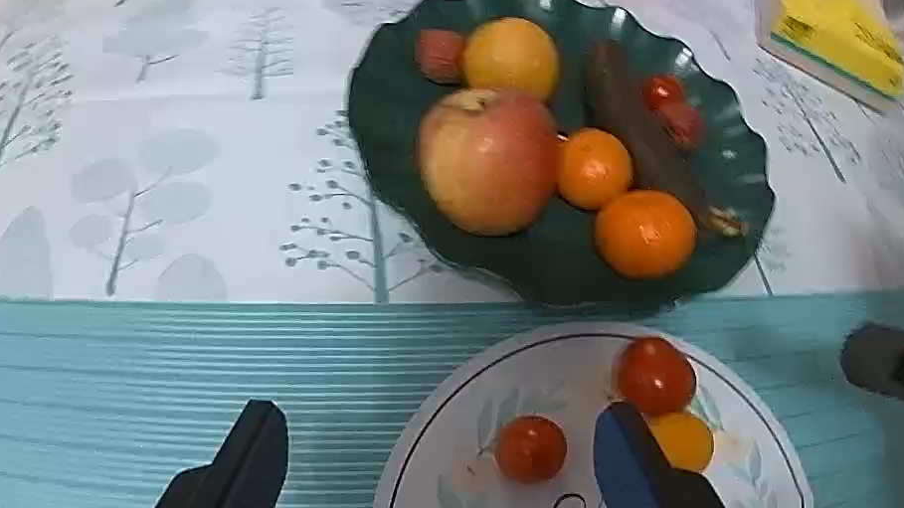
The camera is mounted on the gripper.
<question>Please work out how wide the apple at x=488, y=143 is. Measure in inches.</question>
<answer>2.4 in</answer>
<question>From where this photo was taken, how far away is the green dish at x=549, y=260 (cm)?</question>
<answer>28.5 cm</answer>
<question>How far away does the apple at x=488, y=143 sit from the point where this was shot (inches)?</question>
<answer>9.9 in</answer>
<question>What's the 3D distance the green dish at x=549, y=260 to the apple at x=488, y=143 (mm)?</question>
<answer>67 mm</answer>
